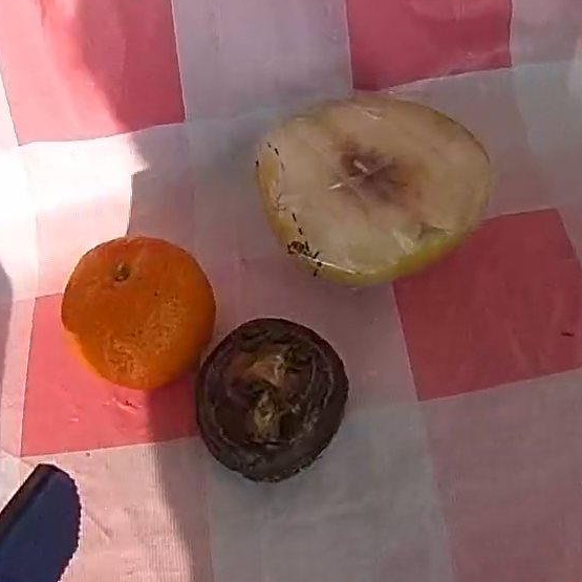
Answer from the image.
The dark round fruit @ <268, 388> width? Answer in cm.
3.6 cm
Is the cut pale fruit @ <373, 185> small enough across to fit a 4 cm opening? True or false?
false
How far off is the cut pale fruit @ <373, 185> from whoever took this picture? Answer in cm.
17.2 cm
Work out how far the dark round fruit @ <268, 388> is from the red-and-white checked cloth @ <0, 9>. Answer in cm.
12.9 cm
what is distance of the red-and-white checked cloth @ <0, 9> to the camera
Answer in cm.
15.1 cm
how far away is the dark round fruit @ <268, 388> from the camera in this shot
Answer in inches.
5.8 in
